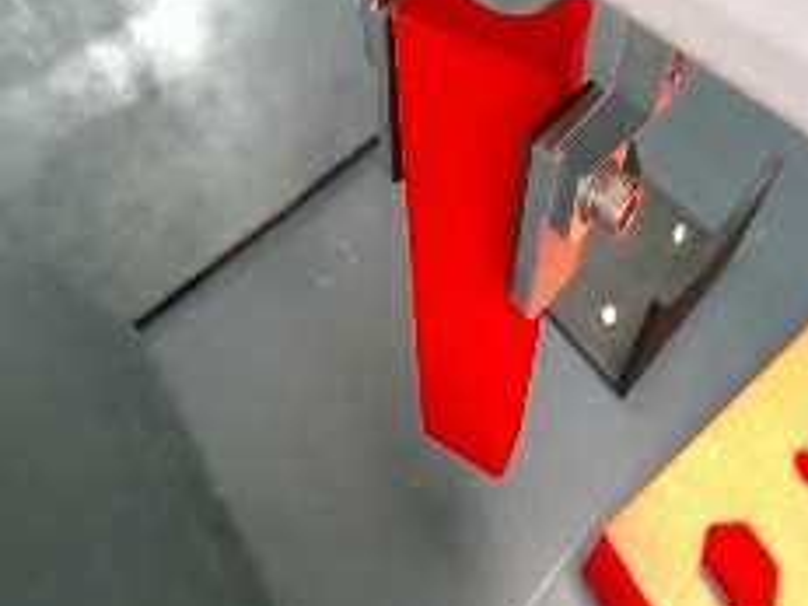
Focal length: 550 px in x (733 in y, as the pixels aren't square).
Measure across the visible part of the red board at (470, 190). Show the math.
Actual size ≈ 14.1 cm
Opposite edges: (440, 440), (493, 12)
Size in the image = √((493 - 440)² + (440 - 12)²) = 431 px
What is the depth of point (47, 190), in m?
0.316
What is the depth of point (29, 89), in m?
0.310
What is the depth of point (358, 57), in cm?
39.9
